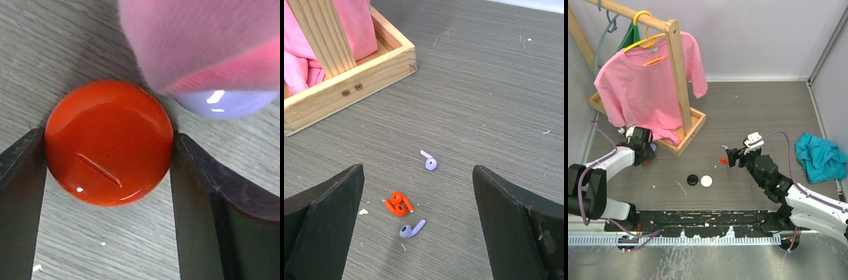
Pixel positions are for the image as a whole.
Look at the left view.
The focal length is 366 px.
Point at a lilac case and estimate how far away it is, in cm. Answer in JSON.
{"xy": [225, 102], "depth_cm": 12.6}
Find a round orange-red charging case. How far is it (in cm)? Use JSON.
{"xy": [109, 142], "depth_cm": 12.9}
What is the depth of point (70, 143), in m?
0.129
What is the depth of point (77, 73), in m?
0.142
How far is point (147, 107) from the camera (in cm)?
13.0
